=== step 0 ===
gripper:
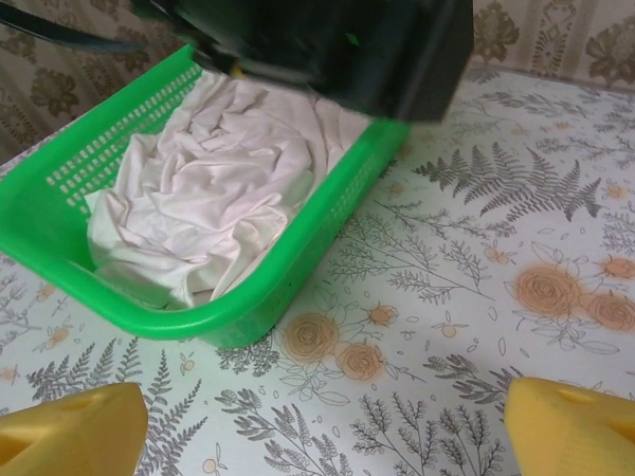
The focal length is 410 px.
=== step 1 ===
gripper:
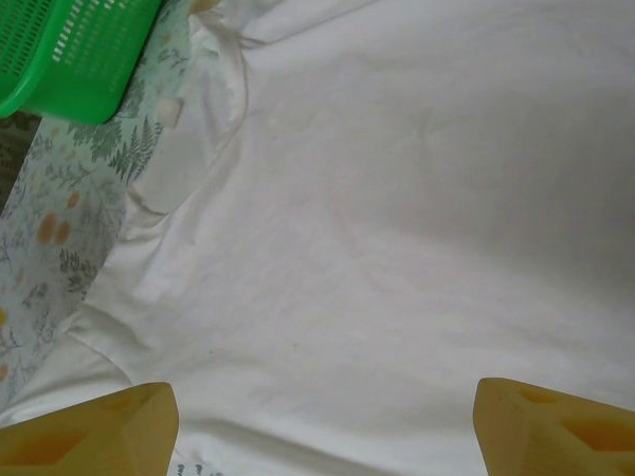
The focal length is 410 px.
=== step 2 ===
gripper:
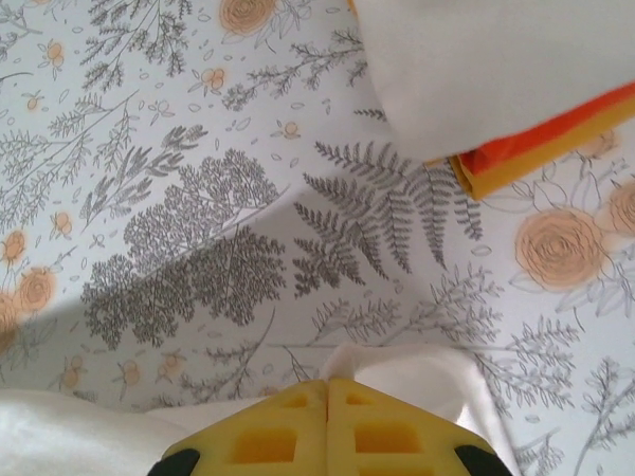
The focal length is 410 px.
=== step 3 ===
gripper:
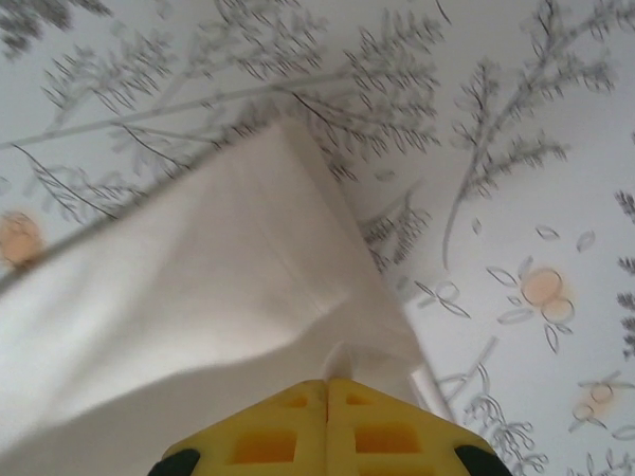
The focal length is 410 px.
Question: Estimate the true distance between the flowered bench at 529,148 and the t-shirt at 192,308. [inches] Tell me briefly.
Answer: approx 4.8 in

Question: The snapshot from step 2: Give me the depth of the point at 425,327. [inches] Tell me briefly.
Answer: About 8.4 in from the camera.

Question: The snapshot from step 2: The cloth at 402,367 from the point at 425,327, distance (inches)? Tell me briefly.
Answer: Looks like 1.0 in.

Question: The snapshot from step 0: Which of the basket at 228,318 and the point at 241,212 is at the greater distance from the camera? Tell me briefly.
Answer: I'd go with the point at 241,212.

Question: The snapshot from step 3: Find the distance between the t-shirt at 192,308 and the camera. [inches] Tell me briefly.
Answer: 5.6 in, roughly.

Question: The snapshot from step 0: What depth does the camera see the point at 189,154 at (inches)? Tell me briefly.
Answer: Around 14.5 in.

